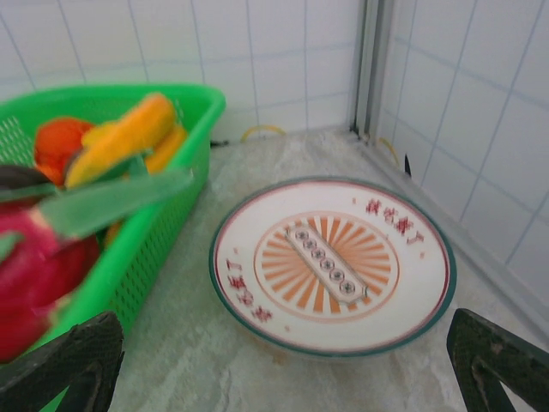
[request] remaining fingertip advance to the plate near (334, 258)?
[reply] 174 millimeters
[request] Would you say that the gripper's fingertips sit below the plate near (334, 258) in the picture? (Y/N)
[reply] Y
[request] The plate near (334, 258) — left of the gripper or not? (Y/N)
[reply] N
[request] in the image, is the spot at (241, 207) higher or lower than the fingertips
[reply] higher
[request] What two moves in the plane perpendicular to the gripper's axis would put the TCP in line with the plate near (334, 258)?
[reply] right: 46 millimeters; down: 97 millimeters
